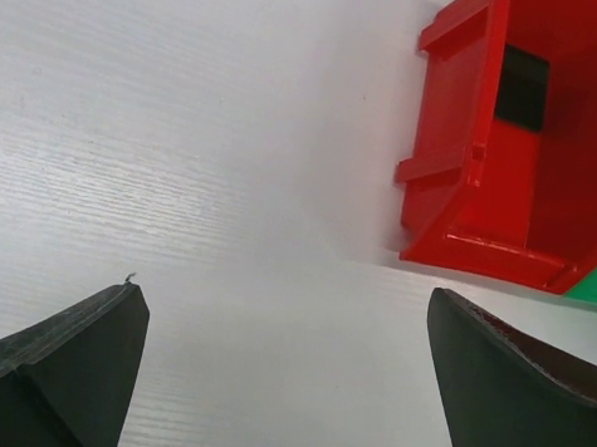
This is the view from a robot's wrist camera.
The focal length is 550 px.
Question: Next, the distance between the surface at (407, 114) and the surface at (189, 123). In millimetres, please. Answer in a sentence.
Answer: It's about 141 millimetres.

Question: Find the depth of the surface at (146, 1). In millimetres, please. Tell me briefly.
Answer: Close to 300 millimetres.

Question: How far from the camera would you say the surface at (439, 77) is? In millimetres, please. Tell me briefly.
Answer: 340 millimetres from the camera.

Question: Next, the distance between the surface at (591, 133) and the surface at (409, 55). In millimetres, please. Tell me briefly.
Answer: 126 millimetres or so.

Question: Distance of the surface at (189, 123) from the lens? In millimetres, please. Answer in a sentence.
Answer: That's 303 millimetres.

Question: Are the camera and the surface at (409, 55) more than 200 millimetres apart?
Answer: Yes.

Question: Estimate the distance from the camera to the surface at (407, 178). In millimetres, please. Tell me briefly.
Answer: Close to 331 millimetres.

